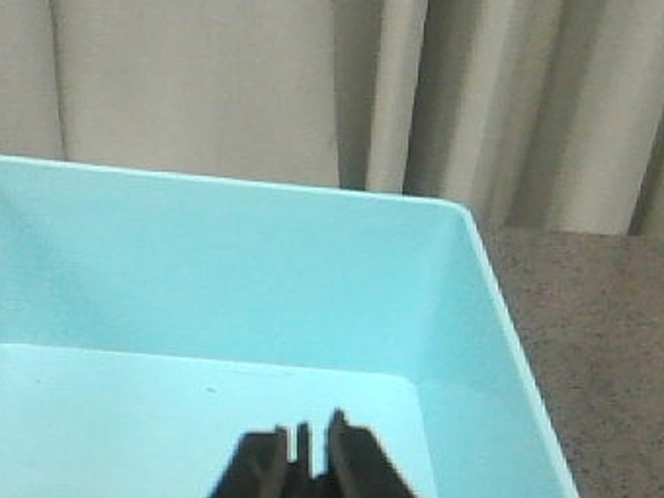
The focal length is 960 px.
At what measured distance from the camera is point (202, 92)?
0.633 meters

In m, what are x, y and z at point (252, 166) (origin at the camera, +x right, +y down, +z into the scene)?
(-0.054, -0.056, 0.658)

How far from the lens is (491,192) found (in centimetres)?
71.5

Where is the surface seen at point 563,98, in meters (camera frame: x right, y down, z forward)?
(0.165, -0.107, 0.693)

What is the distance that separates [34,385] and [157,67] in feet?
0.828

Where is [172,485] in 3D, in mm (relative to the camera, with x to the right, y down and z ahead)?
(-69, 102, 410)

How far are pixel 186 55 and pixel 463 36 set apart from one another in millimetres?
188

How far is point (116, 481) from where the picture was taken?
0.408 m

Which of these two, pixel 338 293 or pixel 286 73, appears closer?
pixel 338 293

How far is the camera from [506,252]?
2.184 feet

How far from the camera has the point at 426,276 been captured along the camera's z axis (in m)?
0.475

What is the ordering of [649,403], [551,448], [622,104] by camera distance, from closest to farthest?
[551,448] → [649,403] → [622,104]

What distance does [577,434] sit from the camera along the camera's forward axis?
48.6 cm

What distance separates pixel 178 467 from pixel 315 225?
0.427ft

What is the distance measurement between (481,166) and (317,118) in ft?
0.414

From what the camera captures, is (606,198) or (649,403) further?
(606,198)

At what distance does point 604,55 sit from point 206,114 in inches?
10.81

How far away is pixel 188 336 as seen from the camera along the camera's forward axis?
48.8 centimetres

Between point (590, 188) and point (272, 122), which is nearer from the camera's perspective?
point (272, 122)

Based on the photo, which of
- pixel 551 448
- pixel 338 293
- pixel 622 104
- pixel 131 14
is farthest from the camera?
pixel 622 104

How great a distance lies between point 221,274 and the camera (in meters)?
0.472

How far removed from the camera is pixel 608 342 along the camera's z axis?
570mm

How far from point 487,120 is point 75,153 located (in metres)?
0.286
